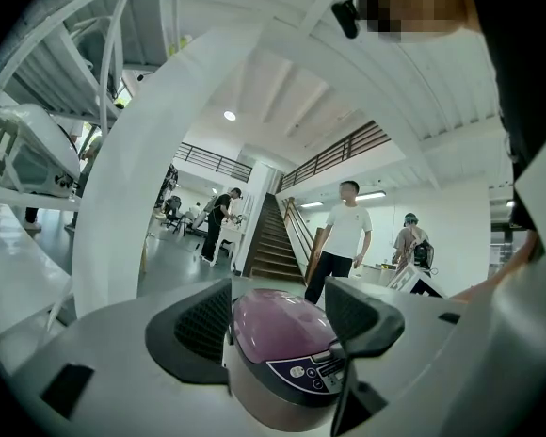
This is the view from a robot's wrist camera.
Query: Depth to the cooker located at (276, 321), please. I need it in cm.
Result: 25.3 cm
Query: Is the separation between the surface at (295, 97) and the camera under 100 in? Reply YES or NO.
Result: NO
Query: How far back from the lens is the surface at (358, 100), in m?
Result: 1.039 m
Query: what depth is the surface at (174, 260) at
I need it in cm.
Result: 210.9 cm
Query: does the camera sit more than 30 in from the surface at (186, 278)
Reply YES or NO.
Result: YES
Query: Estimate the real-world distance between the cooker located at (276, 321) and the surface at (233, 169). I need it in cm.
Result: 679.9 cm
